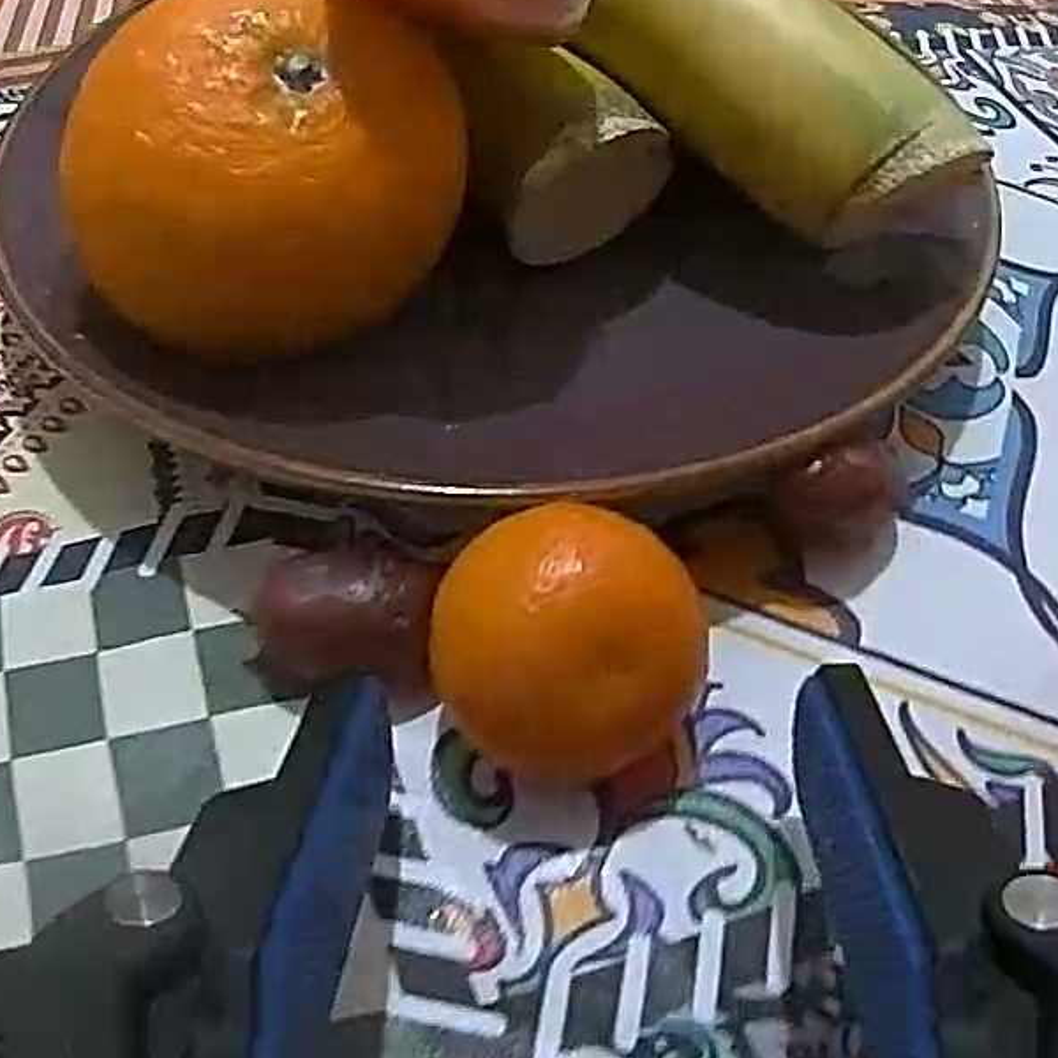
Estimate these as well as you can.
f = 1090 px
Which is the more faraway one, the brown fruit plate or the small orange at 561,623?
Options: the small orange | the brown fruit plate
the brown fruit plate
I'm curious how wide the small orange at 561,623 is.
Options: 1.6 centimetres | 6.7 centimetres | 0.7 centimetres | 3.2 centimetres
3.2 centimetres
